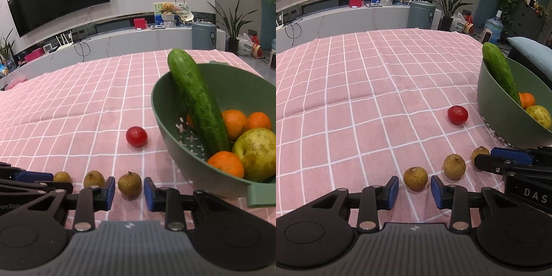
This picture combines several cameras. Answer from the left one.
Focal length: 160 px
**What's the camera depth reading for the small red tomato located at (136, 136)?
a: 3.0cm
b: 21.2cm
c: 5.8cm
d: 11.1cm**
b: 21.2cm

**Measure the width of the small red tomato located at (136, 136) from the image.
a: 3.0cm
b: 6.4cm
c: 0.7cm
d: 1.4cm**
a: 3.0cm

**What's the distance to the green bowl located at (238, 89) from the camera position?
a: 32.1cm
b: 7.4cm
c: 12.1cm
d: 19.7cm**
d: 19.7cm

**How far does the small red tomato located at (136, 136) sit from the green bowl located at (238, 89)?
a: 32.1cm
b: 17.9cm
c: 10.0cm
d: 57.6cm**
b: 17.9cm

